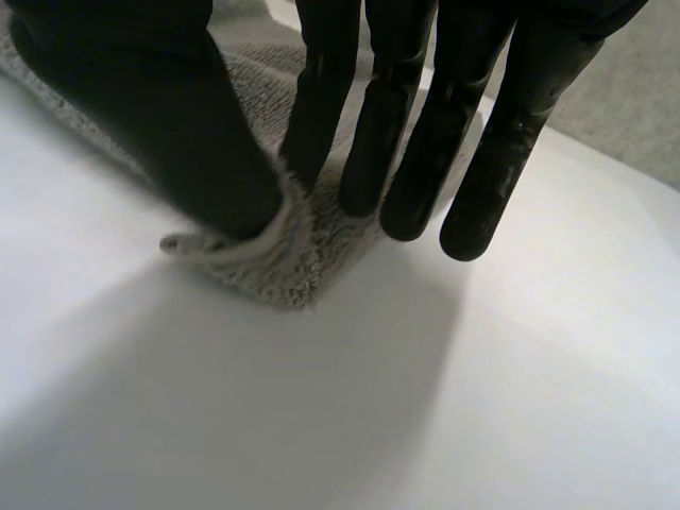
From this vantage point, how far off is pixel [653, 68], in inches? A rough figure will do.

about 21 inches

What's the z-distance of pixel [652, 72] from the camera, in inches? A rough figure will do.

about 22 inches

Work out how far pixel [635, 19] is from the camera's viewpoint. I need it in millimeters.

about 529 millimeters

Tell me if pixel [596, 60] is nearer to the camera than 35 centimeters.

no

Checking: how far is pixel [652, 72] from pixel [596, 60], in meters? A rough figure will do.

about 0.07 meters

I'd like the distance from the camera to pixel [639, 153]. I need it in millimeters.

about 593 millimeters

